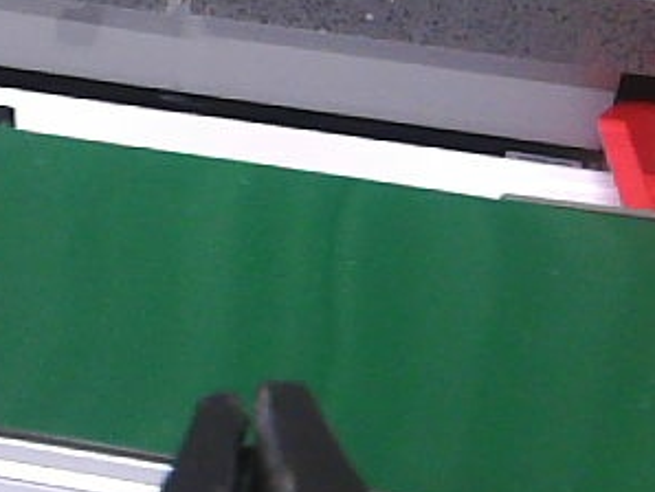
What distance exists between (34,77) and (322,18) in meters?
0.166

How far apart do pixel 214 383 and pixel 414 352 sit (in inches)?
2.26

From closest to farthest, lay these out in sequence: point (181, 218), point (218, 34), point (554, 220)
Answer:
point (181, 218) < point (554, 220) < point (218, 34)

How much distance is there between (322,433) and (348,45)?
456 mm

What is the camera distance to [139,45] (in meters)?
0.557

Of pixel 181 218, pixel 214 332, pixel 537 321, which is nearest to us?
pixel 214 332

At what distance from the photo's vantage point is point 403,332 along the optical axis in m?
0.310

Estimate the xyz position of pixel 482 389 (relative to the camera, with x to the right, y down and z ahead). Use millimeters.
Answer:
(41, 38, 293)

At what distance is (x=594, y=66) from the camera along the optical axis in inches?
20.58

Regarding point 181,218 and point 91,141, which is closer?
point 181,218

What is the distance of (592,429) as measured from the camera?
0.937 feet

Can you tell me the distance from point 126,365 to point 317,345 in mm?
53

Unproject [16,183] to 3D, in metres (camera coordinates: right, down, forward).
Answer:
(-0.103, -0.021, 0.353)

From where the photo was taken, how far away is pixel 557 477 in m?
0.269

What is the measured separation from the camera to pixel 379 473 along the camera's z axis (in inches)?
10.33

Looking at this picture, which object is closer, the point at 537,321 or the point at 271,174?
the point at 537,321

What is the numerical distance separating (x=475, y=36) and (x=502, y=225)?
0.182 metres

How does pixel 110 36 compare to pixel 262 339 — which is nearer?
pixel 262 339

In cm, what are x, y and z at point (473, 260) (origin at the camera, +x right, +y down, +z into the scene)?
(4.6, 0.4, 34.6)

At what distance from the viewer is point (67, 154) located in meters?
0.372

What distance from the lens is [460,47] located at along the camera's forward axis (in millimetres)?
524

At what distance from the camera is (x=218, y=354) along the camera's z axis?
291 mm

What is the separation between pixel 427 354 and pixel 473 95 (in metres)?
0.278
